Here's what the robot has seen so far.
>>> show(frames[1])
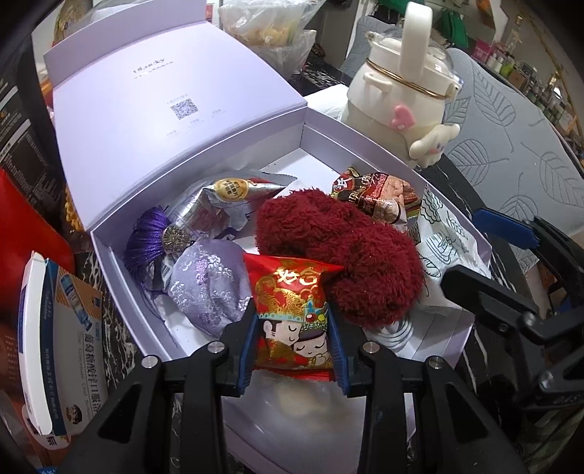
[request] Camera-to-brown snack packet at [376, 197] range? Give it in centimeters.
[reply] 14.8
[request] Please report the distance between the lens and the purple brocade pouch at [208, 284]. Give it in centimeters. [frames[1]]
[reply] 10.8
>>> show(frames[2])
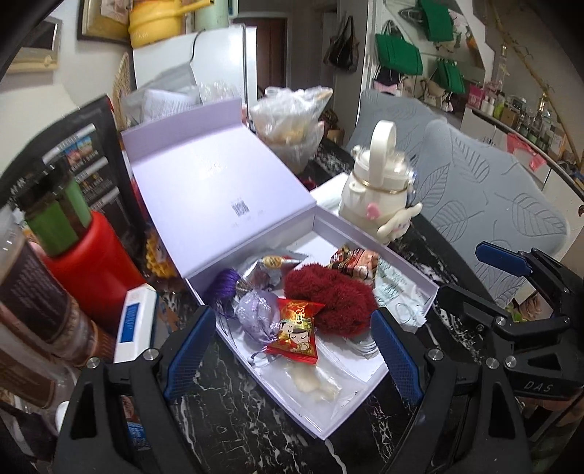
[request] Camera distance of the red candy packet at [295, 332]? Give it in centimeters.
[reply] 20.5
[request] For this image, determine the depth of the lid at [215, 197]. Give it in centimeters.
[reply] 29.0
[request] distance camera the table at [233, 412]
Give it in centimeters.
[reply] 18.5
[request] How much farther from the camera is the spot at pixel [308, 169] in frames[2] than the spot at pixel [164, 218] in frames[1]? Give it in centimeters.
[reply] 42.2
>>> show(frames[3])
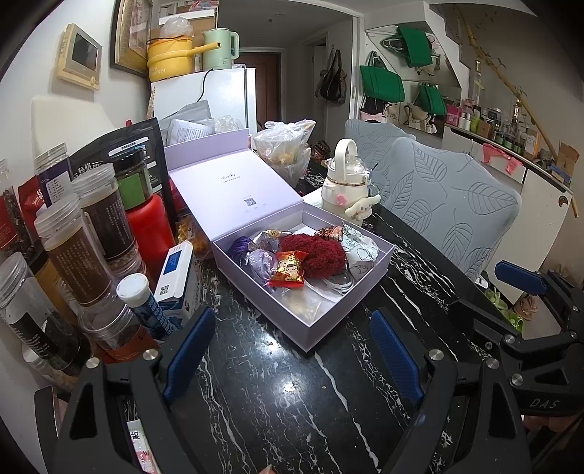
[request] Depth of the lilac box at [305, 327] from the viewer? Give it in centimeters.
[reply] 23.9
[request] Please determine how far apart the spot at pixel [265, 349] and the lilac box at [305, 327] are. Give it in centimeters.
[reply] 7.3
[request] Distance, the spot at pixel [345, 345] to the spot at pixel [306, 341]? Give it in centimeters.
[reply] 6.0
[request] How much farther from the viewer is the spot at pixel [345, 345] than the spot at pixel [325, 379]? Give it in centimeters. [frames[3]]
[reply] 3.7
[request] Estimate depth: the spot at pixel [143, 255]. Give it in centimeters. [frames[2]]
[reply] 29.2
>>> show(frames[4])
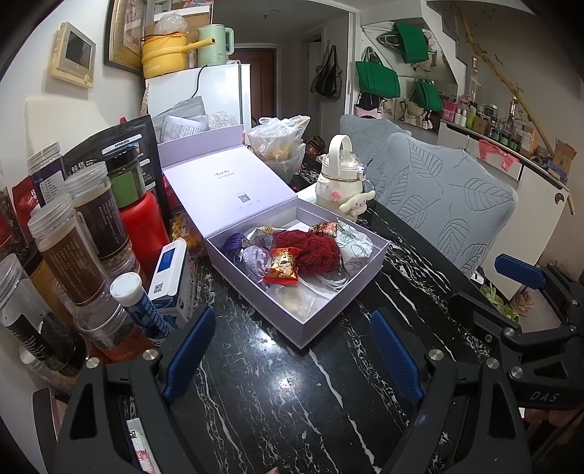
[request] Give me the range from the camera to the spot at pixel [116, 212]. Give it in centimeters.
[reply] 20.1
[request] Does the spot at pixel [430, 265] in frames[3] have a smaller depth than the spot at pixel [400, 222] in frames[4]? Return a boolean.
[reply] true
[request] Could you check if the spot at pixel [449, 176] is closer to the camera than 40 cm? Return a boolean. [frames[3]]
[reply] false
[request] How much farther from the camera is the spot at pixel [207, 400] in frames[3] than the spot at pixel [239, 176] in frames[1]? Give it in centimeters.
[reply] 5.8
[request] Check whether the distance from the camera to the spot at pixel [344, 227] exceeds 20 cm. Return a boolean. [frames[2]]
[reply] true
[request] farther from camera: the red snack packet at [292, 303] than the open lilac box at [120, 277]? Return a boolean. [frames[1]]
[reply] false
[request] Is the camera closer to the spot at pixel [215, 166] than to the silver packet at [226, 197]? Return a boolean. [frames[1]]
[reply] false
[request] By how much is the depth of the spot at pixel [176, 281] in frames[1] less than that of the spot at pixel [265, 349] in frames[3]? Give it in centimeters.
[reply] 16.4
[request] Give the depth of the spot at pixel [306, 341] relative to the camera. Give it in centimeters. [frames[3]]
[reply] 25.4
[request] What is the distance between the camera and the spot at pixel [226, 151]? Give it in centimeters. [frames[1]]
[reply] 16.3
